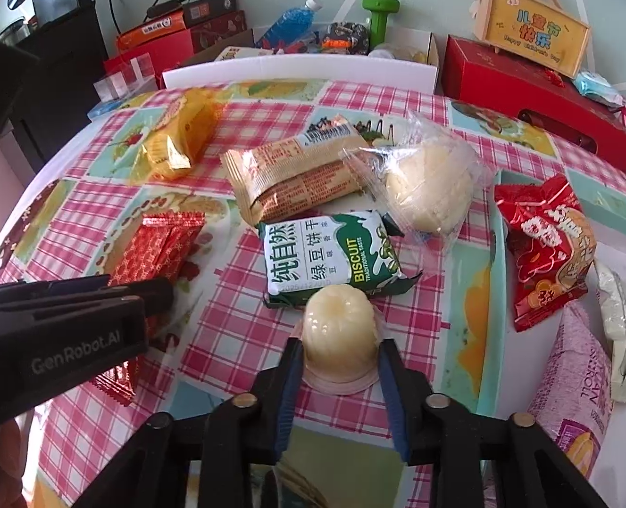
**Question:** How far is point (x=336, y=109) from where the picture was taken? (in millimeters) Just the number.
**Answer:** 245

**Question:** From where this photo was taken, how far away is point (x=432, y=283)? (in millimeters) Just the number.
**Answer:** 148

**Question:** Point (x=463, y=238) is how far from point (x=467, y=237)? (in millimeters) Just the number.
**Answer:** 3

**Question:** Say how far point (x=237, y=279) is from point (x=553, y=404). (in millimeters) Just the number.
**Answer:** 167

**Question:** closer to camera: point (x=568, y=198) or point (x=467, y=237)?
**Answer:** point (x=568, y=198)

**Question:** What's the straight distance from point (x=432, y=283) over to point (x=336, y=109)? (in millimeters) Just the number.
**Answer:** 185

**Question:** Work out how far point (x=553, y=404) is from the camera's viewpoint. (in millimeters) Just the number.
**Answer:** 73

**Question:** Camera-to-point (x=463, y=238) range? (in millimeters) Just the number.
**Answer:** 164

